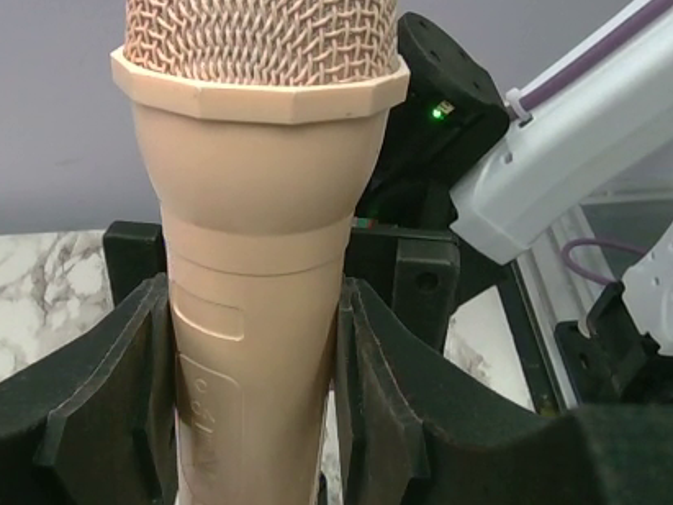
Could you tell me how far apart the spot at pixel 169,482 and the microphone at 256,110 really are, in centimeters? A rough figure will do. Format: JSON Answer: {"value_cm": 7}
Tell me how far into the scene the microphone at 256,110 sits, measured from the camera. (Unit: centimeters) A rough figure will do. Format: JSON Answer: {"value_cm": 10}
The spot at pixel 169,482 is how far from the camera, in centimeters? A rough figure will do. Format: JSON Answer: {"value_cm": 12}
What's the range from the camera to the spot at pixel 233,10, in centimeters? A rough figure will do. Format: JSON Answer: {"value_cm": 10}
Say the depth of the spot at pixel 192,300. (Unit: centimeters) A rough figure will do. Format: JSON Answer: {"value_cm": 12}
What's nearer the camera in this picture, the spot at pixel 305,0 or the spot at pixel 331,436? Format: JSON Answer: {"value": "spot at pixel 305,0"}
From this vantage point, how far off is the spot at pixel 570,104, in centimeters? A rough figure will do. Format: JSON Answer: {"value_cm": 30}
what depth is the spot at pixel 572,77 at
(Unit: centimeters) A rough figure will do. Format: JSON Answer: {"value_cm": 31}
